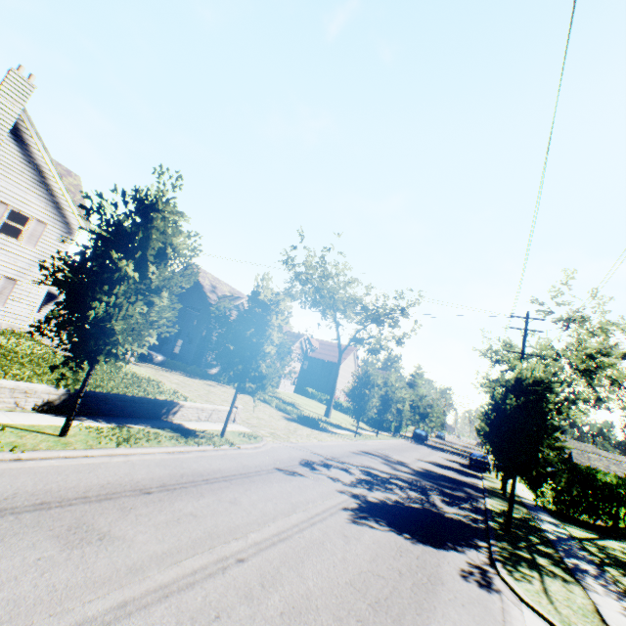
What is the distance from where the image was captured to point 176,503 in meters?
6.54

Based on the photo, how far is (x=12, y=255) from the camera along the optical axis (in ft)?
54.9

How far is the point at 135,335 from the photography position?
8.13 m

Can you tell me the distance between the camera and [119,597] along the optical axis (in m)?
3.82

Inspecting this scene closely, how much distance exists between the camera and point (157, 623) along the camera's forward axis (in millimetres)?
3609

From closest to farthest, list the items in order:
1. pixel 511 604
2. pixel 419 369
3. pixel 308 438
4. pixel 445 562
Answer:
pixel 511 604 < pixel 445 562 < pixel 308 438 < pixel 419 369

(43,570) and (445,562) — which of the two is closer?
(43,570)

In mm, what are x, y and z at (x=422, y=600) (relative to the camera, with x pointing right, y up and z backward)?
(1960, -5159, -5625)

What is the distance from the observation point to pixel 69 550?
4344mm

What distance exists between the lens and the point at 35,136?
16.6 metres

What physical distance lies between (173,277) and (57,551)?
6.55 meters

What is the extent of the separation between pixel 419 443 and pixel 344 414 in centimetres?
1095

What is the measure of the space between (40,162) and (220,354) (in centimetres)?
1583

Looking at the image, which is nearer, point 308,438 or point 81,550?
point 81,550

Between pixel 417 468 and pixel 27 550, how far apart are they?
21.0m

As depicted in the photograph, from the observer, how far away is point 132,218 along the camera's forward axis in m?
8.80

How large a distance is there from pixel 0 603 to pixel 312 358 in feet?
181

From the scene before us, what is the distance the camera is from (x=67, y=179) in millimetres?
21281

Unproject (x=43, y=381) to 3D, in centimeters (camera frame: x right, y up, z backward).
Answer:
(-1135, -290, -1318)

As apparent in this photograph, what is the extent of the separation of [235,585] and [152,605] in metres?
1.21

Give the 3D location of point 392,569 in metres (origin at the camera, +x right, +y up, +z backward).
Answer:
(1.63, -5.25, -6.40)

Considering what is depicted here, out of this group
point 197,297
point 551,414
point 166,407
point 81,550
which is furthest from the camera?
point 197,297

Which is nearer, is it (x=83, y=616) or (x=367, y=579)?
(x=83, y=616)
